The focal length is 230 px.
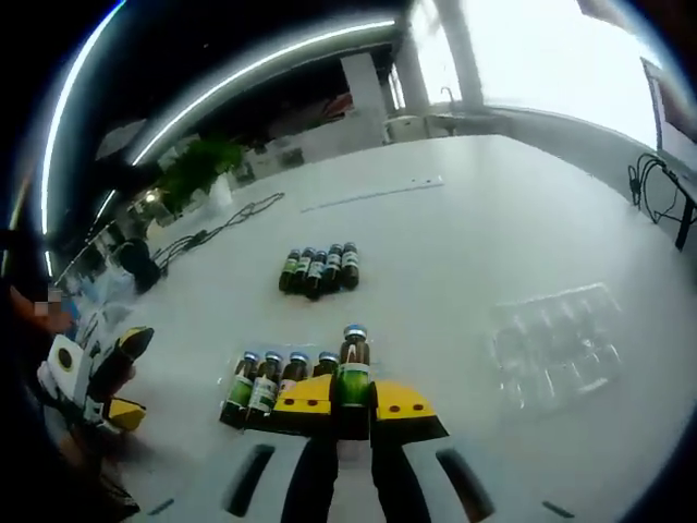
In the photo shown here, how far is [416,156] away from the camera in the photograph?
61.2cm

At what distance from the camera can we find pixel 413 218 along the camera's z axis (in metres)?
0.321

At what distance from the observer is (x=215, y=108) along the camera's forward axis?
3.261 m

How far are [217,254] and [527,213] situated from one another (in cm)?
56.7

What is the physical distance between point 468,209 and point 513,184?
151 mm

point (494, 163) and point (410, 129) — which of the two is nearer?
point (494, 163)

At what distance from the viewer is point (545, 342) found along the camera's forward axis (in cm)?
12.9

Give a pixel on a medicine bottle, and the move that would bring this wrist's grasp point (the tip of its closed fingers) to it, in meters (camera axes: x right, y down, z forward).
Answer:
[353, 361], offset (-0.015, -0.007, -0.014)

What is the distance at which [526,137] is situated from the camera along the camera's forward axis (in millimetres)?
978

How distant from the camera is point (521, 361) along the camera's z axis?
12.8 cm

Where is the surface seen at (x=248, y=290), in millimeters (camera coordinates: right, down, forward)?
(-149, 30, 282)

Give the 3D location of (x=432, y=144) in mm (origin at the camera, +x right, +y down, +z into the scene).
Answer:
(261, -447, 721)

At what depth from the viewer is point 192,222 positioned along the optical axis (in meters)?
0.816

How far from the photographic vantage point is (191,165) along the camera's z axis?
1.910 feet

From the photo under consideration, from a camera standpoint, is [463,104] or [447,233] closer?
[447,233]

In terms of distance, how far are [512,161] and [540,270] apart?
42.9cm

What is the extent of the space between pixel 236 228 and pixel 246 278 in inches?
10.65
